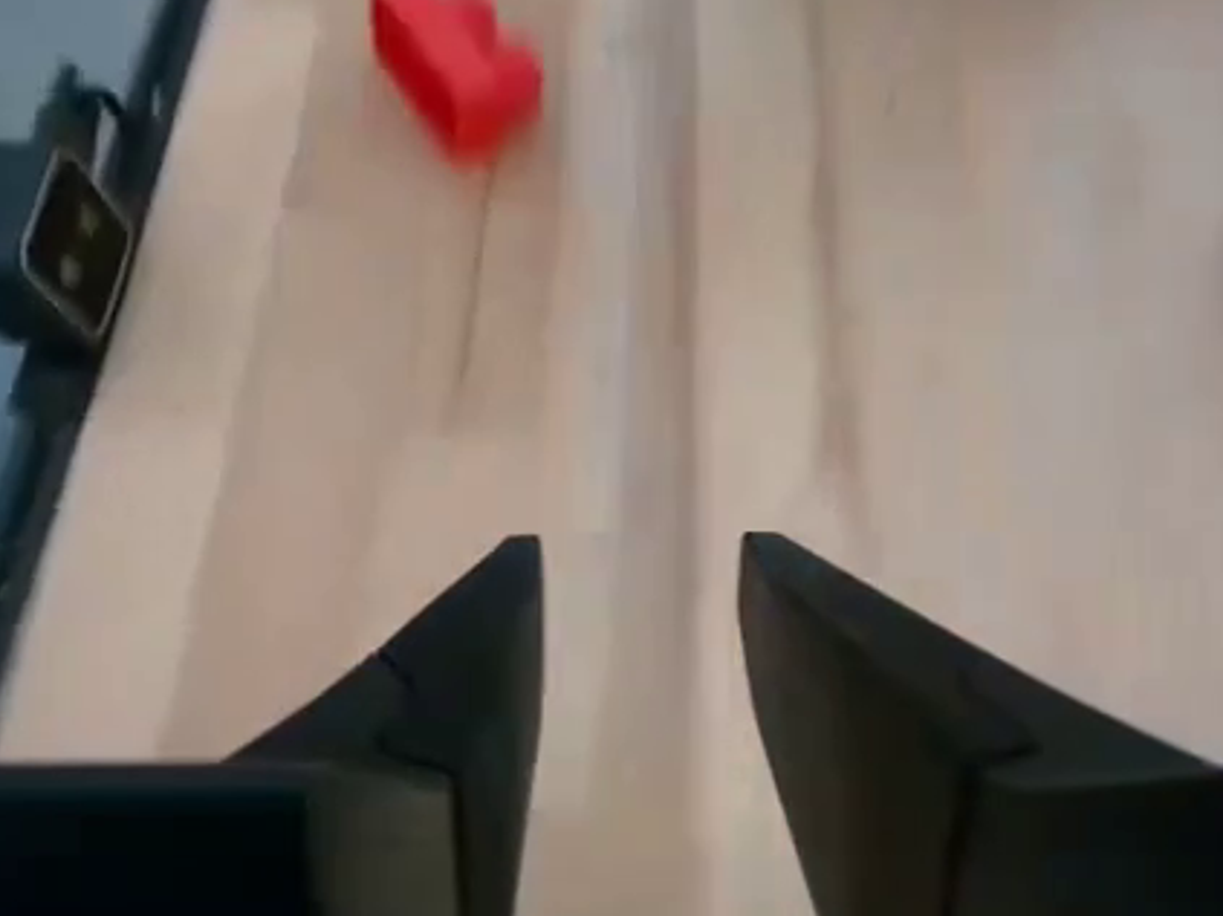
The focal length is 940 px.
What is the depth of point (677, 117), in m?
0.341
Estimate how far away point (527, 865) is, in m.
0.232
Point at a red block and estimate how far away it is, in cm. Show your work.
Position in the image: (464, 70)
Edges: (399, 90), (495, 19)
Size in pixels = sqrt((495 - 399)**2 + (90 - 19)**2) = 119 px
Actual size ~ 4.1 cm
Distance = focal length * actual size / size in pixels = 940 * 4.1 / 119 = 32.4 cm
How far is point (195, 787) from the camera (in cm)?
3.5
